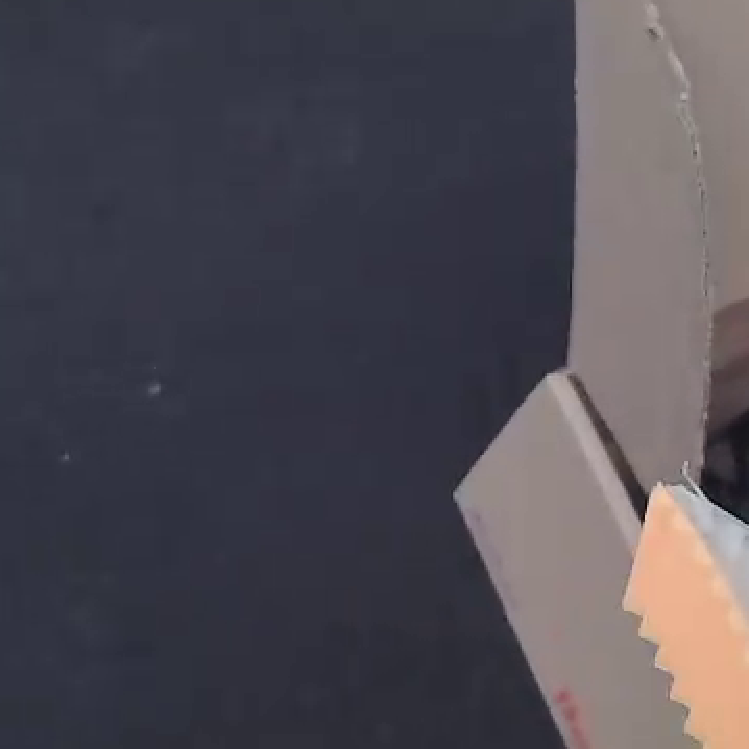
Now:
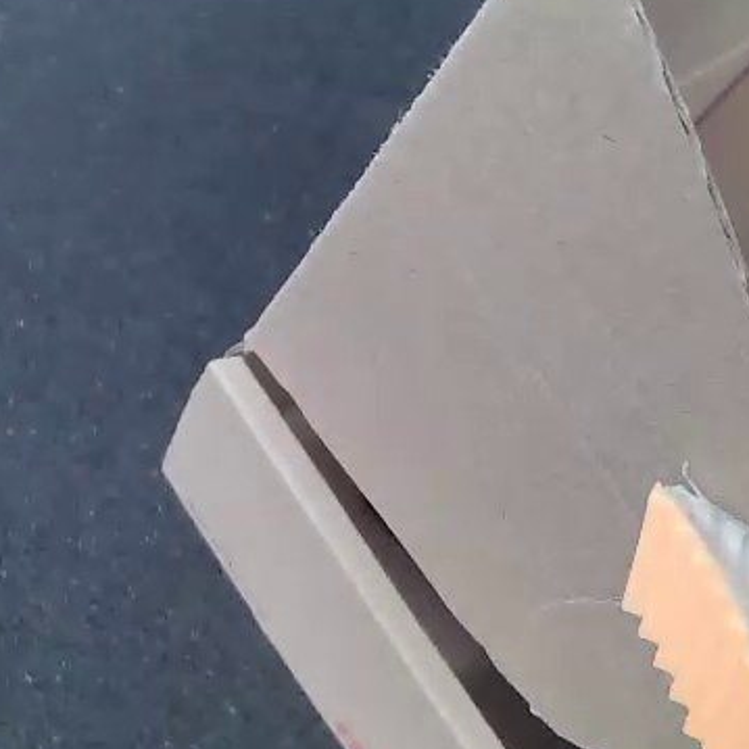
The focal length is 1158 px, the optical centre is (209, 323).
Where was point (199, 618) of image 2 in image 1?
[461, 608]
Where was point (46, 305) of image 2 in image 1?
[368, 358]
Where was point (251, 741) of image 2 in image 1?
[488, 708]
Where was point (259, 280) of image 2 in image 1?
[527, 364]
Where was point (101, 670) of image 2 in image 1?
[382, 638]
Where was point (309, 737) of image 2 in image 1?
[531, 711]
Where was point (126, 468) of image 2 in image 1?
[418, 487]
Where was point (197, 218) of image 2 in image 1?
[484, 312]
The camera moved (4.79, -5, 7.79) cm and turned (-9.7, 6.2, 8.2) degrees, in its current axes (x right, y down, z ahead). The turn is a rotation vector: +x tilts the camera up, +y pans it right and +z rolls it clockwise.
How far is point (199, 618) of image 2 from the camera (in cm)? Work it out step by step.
In image 1: (461, 608)
Lens distortion: too large to triangulate
Depth: about 26.3 cm
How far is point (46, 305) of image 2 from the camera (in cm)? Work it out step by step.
In image 1: (368, 358)
Lens distortion: small
Without the rotation = (368, 358) rotated by (9.7, -6.2, -8.2) degrees = (232, 148)
Disparity in x = 232 - 46 = 186 px
Pixels from centre = 232 - 209 = 23 px
Depth = (focal length * move right - pixels from centre * move ahead) / disparity = (1158 * 4.79 - 23 * 7.79) / 186 = (5546.82 - 179.17) / 186 = 5367.65 / 186 = 28.9 cm
